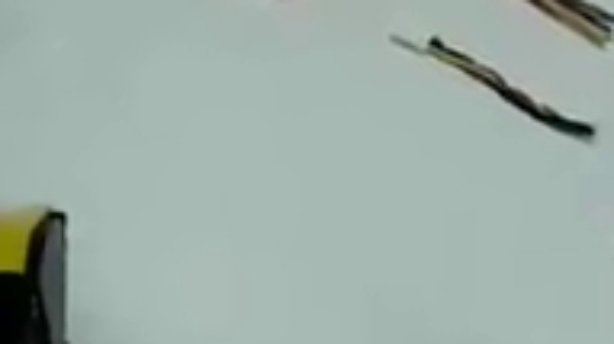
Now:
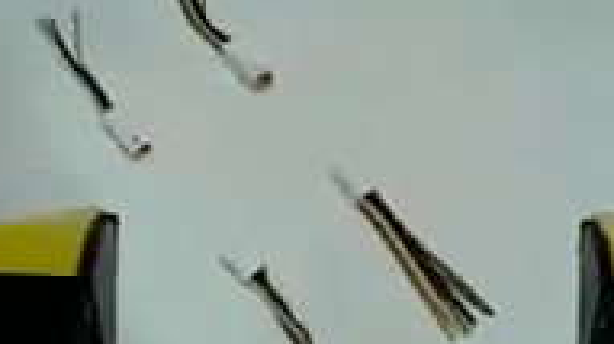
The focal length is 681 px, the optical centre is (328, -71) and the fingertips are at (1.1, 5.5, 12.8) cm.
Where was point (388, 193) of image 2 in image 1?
out of view
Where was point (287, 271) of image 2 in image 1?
[455, 34]
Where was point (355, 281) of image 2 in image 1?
[510, 26]
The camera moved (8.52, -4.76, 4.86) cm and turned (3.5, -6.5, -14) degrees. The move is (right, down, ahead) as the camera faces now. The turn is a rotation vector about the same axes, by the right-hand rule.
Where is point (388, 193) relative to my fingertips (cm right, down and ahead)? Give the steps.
Match in image 1: out of view, so can't triangulate
Depth: about 25.6 cm
Right of the camera: about 2.4 cm
Down from the camera: about 10.5 cm
Offset = (right, down, depth) - fingertips = (2.4, 10.5, 25.6) - (1.1, 5.5, 12.8) = (1.3, 5.0, 12.8) cm
Would closing now pinch that exact spot? no
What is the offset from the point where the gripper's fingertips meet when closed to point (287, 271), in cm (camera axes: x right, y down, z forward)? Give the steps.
Match in image 1: (455, 34)
Lens distortion: large, but it mostly cancels out here
Without the rotation = (455, 34) rotated by (-3.5, 6.5, 14) degrees = (503, 118)
Shift in x = 503 - 287 = 216 px
Pixels from centre = 503 - 328 = 175 px
Depth = (focal length * move right - pixels from centre * move ahead) / shift = (681 * 8.52 - 175 * 4.86) / 216 = (5802.12 - 850.5) / 216 = 4951.62 / 216 = 22.9 cm
Right of the camera: about -1.5 cm
Down from the camera: about 12.7 cm
Offset = (right, down, depth) - fingertips = (-1.5, 12.7, 22.9) - (1.1, 5.5, 12.8) = (-2.6, 7.2, 10.1) cm
Would closing now pinch that exact spot? no
